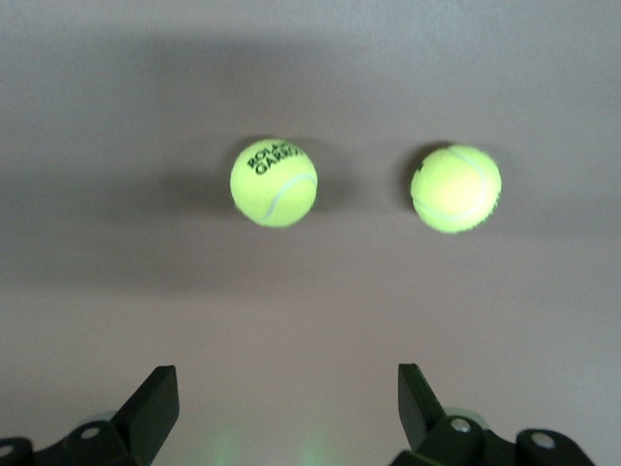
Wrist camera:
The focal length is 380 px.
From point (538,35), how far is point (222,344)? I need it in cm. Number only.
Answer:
40.7
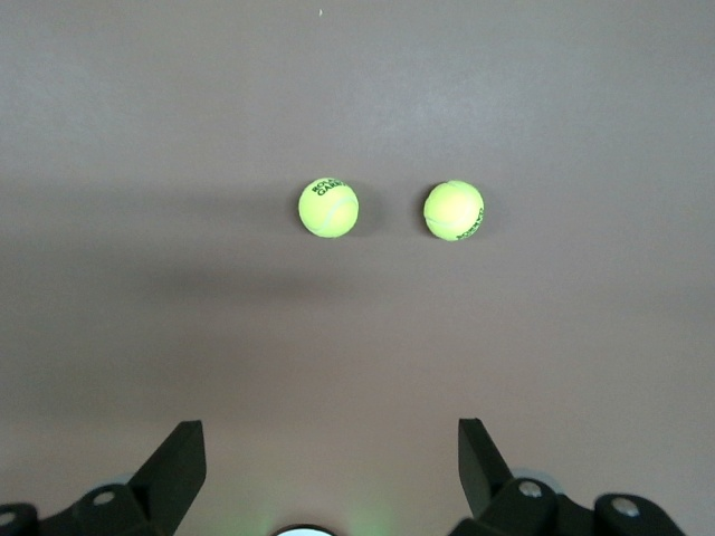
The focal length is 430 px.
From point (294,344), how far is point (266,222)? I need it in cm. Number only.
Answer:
16.5
